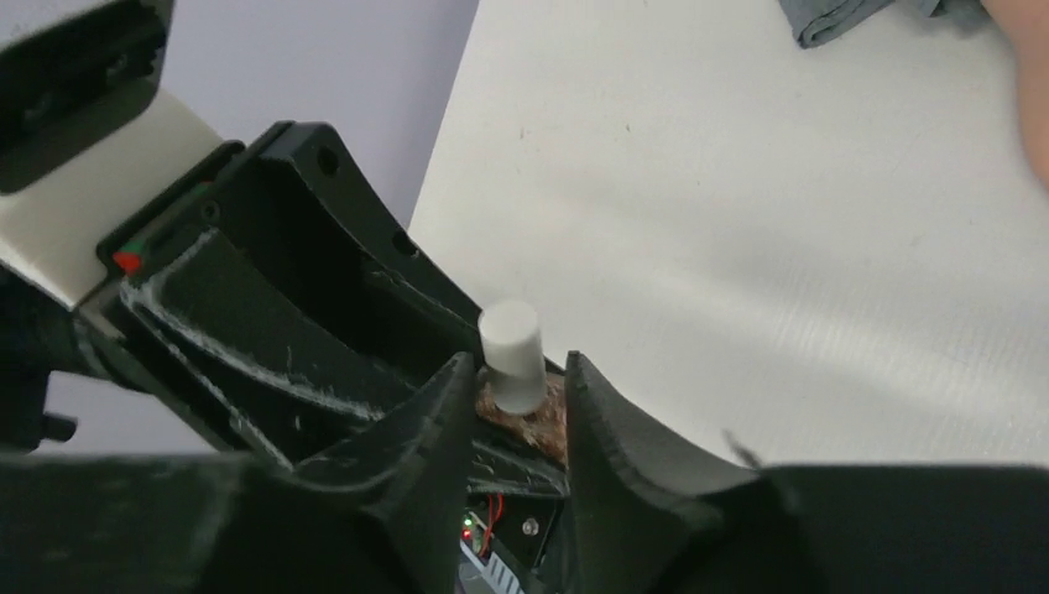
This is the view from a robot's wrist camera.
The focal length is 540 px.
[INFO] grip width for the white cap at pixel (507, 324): 15 millimetres
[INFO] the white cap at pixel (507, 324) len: 32 millimetres
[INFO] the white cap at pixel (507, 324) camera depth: 137 millimetres
